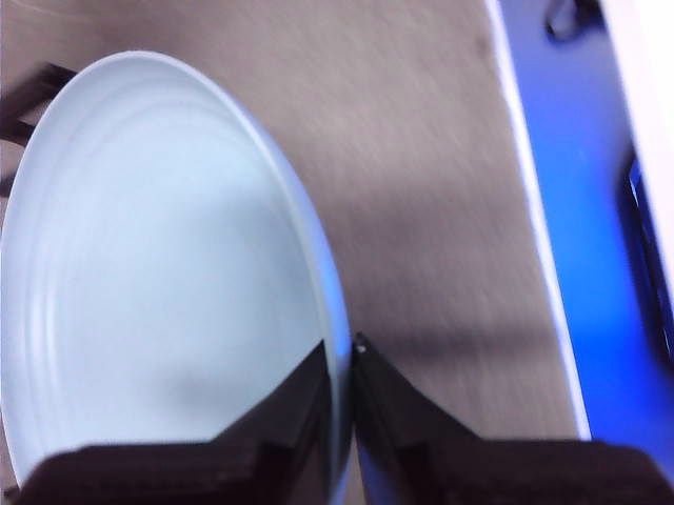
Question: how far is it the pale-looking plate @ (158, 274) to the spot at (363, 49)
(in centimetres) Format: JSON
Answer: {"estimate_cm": 19.5}

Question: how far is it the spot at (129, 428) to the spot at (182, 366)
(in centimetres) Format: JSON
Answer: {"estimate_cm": 4.0}

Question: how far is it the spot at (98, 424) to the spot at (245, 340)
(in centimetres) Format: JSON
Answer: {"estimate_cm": 8.9}

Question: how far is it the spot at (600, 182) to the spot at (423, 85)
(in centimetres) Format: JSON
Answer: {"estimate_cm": 72.3}

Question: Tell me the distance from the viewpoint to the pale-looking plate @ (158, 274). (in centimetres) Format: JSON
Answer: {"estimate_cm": 19.4}

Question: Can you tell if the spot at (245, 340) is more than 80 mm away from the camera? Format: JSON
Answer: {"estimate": true}

